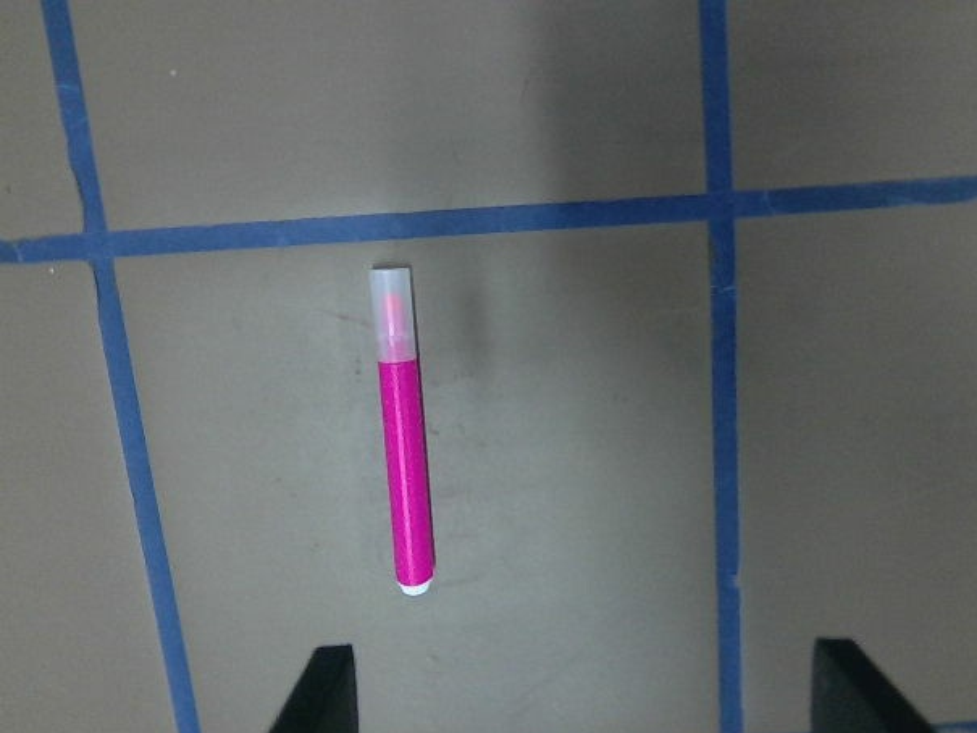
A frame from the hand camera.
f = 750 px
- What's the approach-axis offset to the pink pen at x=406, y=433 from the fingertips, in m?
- Looks like 0.140 metres.
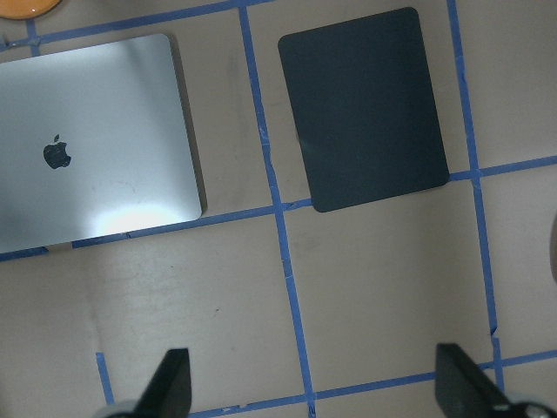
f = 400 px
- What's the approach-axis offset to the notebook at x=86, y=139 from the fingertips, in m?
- Looks like 0.322 metres.
